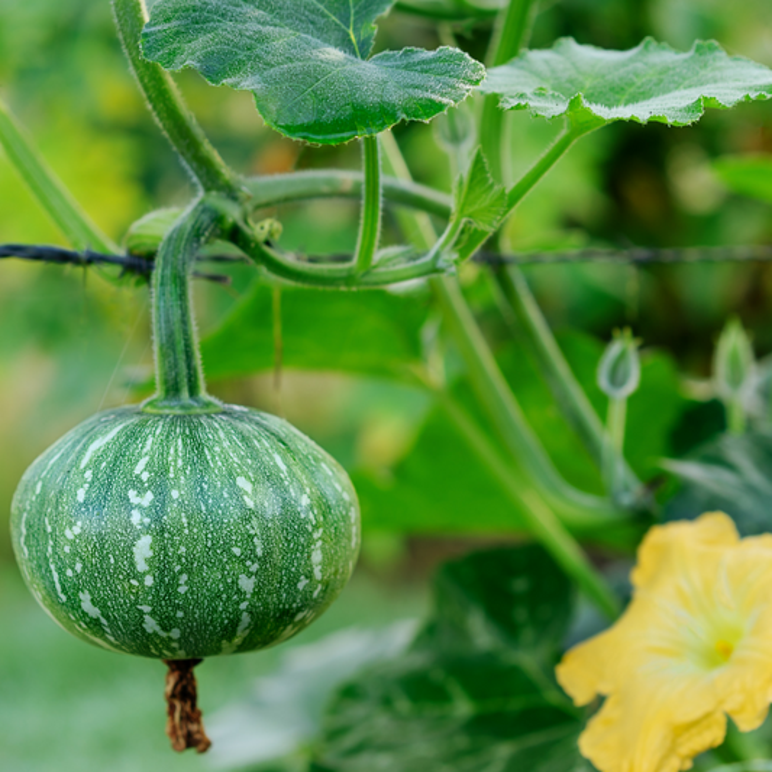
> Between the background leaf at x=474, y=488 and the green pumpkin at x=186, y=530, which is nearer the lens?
green pumpkin
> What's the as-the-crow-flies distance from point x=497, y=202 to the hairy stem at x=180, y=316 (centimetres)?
10.3
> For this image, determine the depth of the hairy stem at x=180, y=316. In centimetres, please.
41.9
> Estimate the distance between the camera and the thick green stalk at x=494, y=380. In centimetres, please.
57.1
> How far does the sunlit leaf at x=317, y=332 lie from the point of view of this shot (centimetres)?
61.2
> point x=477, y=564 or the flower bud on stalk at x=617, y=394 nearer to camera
flower bud on stalk at x=617, y=394
